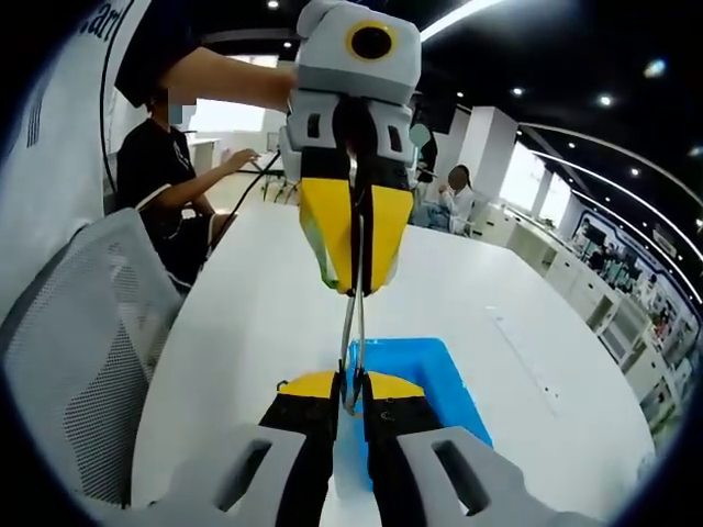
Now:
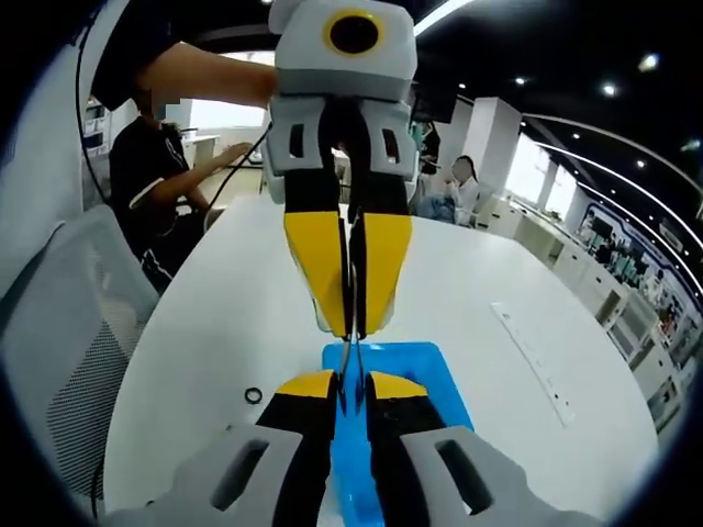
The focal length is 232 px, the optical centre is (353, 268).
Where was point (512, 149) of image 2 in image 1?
[507, 158]
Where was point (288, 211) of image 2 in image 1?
moved
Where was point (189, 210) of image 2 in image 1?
[193, 214]
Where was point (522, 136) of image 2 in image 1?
[518, 145]
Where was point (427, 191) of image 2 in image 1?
[423, 200]
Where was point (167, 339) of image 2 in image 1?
[194, 339]
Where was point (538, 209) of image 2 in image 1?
[532, 216]
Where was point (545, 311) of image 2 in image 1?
[536, 315]
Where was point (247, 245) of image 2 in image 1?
[262, 251]
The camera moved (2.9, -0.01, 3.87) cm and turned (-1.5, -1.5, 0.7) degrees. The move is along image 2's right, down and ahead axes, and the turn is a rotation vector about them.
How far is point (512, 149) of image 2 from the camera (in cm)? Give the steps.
Match in image 1: (507, 158)
Lens distortion: too large to triangulate
Depth by eye ≈ 315.9 cm
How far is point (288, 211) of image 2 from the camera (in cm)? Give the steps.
Match in image 1: it moved, so can't triangulate
Depth by eye ≈ 8.7 cm
